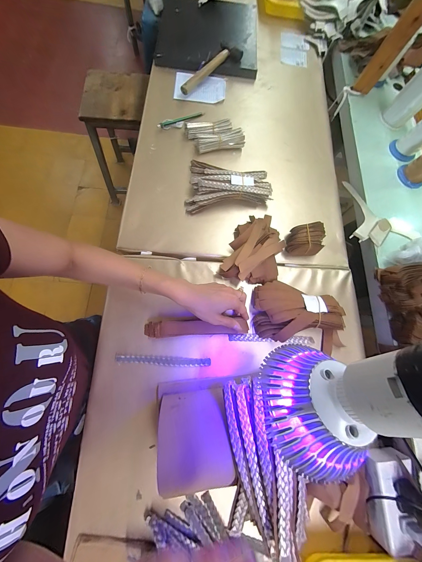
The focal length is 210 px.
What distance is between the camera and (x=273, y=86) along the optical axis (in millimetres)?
577

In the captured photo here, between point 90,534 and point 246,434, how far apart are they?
0.298m

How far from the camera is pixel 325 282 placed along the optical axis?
0.464 m

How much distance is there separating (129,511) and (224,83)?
953 millimetres

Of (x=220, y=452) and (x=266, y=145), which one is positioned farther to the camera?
(x=266, y=145)

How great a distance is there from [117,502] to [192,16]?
120.8 centimetres

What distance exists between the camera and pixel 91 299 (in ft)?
3.645

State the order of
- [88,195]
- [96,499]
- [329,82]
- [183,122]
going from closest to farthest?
1. [96,499]
2. [183,122]
3. [329,82]
4. [88,195]

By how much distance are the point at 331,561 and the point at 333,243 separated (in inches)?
21.24

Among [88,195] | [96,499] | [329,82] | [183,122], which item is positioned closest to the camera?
[96,499]

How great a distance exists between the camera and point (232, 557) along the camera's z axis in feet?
0.560

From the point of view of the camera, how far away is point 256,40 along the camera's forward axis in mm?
586

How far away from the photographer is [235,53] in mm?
534

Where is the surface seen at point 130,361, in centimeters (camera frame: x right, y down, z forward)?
(-14.7, 14.5, 38.6)

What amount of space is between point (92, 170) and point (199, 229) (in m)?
1.152

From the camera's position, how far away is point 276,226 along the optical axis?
493 mm

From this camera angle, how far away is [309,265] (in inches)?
18.57

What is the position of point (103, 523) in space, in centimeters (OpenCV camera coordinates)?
(-16.4, 36.7, 33.6)

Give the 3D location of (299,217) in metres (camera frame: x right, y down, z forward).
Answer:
(0.212, -0.157, 0.497)

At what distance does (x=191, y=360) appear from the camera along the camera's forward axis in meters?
0.400

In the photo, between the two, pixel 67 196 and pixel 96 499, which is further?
pixel 67 196

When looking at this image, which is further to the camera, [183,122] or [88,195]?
[88,195]

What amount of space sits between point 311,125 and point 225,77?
278 millimetres
